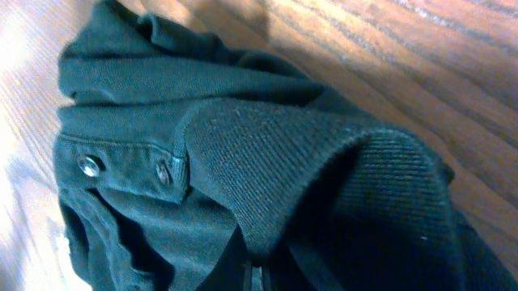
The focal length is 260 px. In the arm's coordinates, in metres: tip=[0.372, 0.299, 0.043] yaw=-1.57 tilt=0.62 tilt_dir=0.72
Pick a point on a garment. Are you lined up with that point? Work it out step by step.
Garment: at (218, 154)
Spot straight below the gripper: (298, 211)
Gap right in the picture: about -0.006 m
Gap up in the picture: about 0.031 m
Picture right, in the arm's axes = (cos(yaw), sin(yaw)) = (cos(-1.57), sin(-1.57)) = (0.001, -1.000)
Picture up, in the arm's axes = (-sin(yaw), cos(yaw)) = (1.000, 0.001)
Move = gap right * picture right + gap up * picture up = -0.006 * (0.001, -1.000) + 0.031 * (1.000, 0.001) = (0.031, 0.006) m
Target = tip + move = (0.372, 0.299) + (0.031, 0.006) = (0.403, 0.305) m
Length of the move = sqrt(0.031^2 + 0.006^2) = 0.032 m
Lined up (within 0.02 m)? 0.032 >= 0.02, so no
